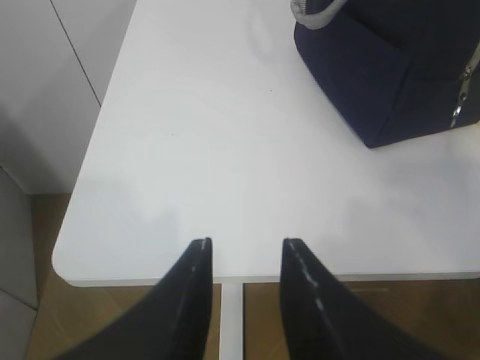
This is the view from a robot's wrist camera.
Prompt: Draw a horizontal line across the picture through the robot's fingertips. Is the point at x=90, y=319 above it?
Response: No.

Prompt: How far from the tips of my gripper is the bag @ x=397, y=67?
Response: I'd put it at 11.3 inches.

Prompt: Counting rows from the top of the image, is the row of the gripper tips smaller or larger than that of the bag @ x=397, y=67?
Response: The row number is larger for the gripper tips.

